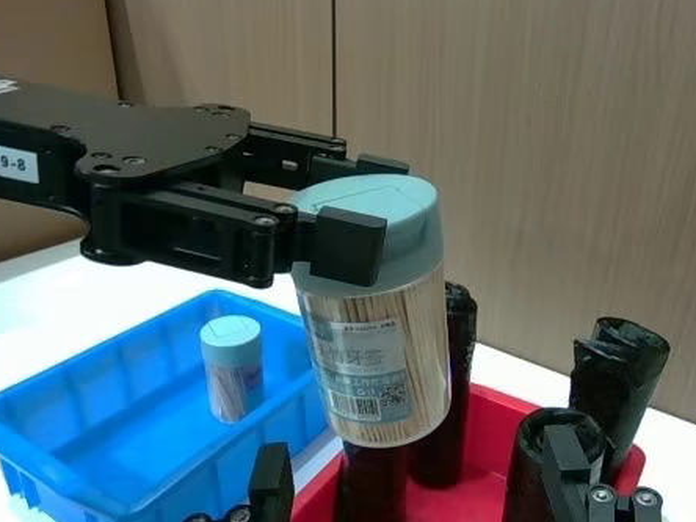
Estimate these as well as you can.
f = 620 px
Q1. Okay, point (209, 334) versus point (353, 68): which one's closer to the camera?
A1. Point (209, 334).

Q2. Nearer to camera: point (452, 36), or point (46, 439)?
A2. Point (46, 439).

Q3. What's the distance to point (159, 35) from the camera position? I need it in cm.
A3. 84.5cm.

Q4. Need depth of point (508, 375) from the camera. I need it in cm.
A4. 61.5cm.

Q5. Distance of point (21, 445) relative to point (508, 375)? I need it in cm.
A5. 42.3cm.

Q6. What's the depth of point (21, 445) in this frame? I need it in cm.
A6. 41.9cm.

